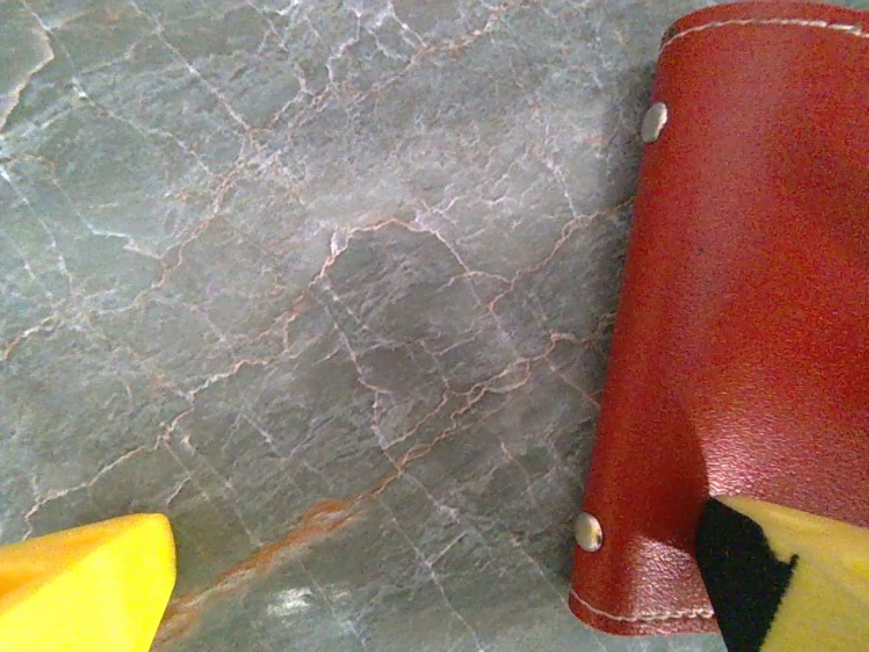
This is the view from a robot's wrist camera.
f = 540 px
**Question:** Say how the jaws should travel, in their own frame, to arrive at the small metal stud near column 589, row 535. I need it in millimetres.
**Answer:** Right: 28 millimetres, down: 3 millimetres and forward: 1 millimetre.

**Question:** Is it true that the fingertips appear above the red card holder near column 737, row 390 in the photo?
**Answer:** No.

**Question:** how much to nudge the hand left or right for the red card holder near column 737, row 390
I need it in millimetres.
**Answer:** Right: 51 millimetres.

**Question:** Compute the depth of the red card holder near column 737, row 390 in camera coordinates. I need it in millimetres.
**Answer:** 89 millimetres.

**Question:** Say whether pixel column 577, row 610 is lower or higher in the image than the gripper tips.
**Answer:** Pixel column 577, row 610 is lower in the image.

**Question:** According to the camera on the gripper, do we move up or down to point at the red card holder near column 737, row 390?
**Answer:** Up.

